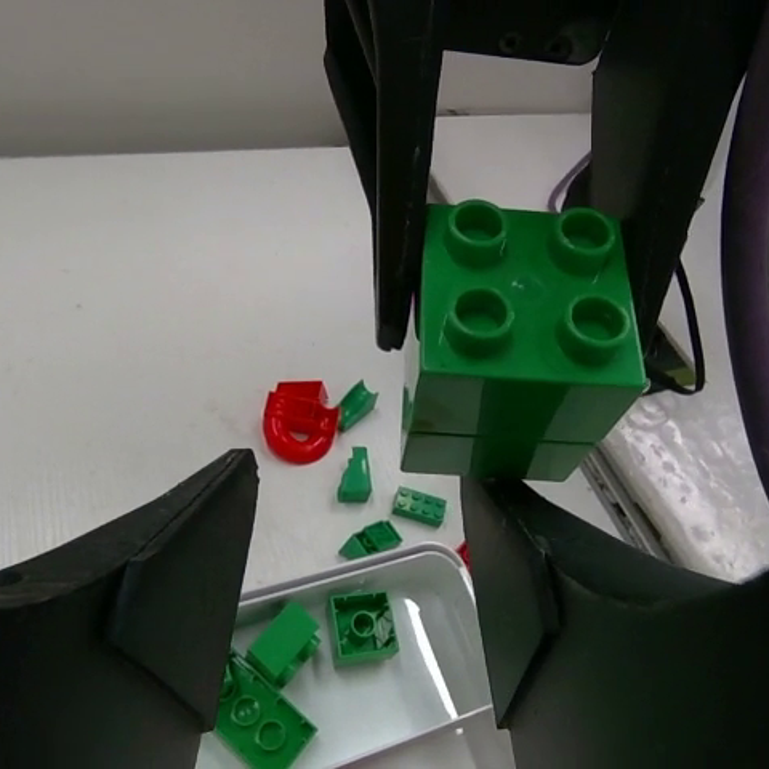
The arm's lateral step to align the jaws with the tray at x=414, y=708 is 2.5 cm right.
The green lego at x=289, y=640 lies to the gripper's left.
Projected onto the approach axis, the distance from the fingertips to the green lego at x=289, y=640 comes to 1.5 cm.
